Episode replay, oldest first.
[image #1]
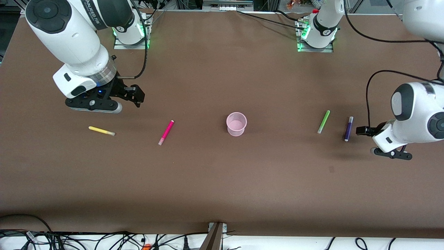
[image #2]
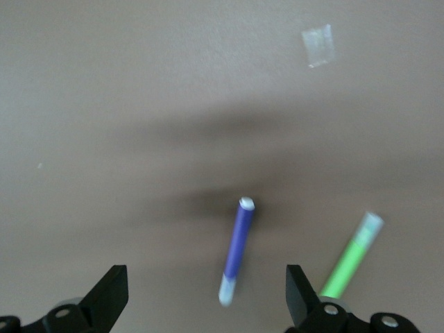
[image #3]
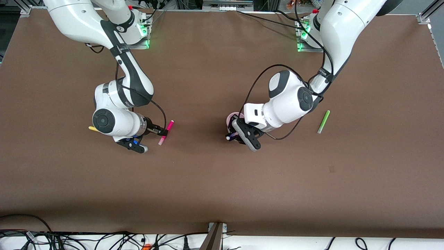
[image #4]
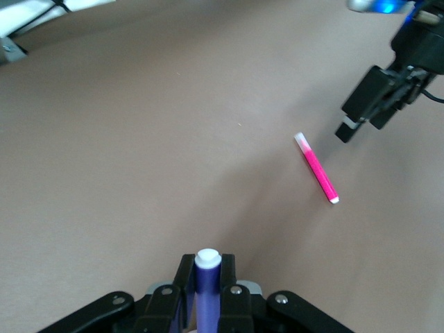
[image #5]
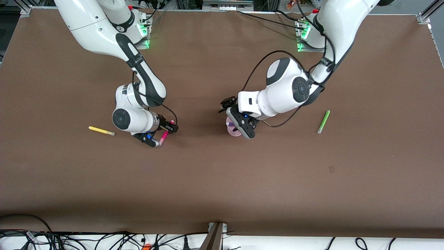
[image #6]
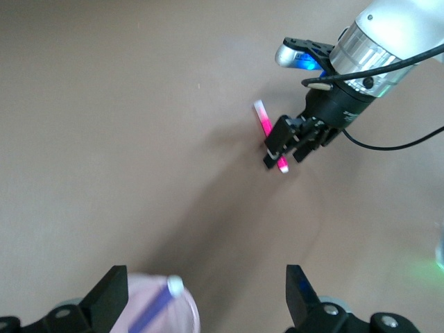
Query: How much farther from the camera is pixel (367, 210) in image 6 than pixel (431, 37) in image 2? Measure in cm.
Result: 31.0 cm
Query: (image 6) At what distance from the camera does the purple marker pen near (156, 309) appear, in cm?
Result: around 25.8 cm
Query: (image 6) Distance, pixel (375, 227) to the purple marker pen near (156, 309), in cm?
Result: around 46.0 cm
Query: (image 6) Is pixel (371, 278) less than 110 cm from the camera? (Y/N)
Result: Y
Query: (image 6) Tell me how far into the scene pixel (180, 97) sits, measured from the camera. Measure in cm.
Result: around 41.6 cm
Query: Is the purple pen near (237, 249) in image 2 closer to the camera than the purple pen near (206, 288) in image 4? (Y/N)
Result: N
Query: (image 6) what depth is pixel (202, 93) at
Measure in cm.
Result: around 43.5 cm
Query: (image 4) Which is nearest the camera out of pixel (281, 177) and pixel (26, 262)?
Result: pixel (26, 262)
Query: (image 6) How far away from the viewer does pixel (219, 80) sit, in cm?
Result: around 45.9 cm
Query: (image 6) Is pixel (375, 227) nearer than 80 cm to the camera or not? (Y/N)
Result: Y
